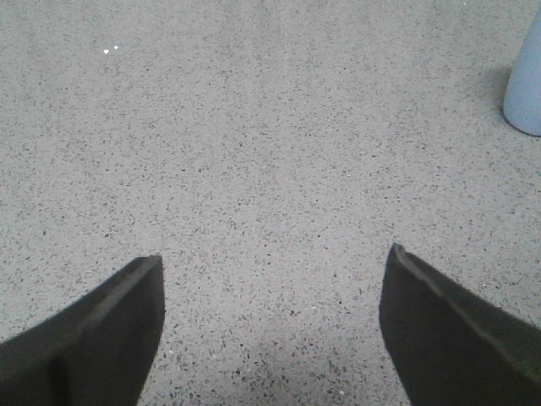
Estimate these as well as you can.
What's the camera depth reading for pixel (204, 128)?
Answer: 15.1 inches
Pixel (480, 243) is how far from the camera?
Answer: 12.2 inches
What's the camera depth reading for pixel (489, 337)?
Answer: 2.8 inches
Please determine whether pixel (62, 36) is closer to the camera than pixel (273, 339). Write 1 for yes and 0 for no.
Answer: 0
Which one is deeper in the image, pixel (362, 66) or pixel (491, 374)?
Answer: Pixel (362, 66)
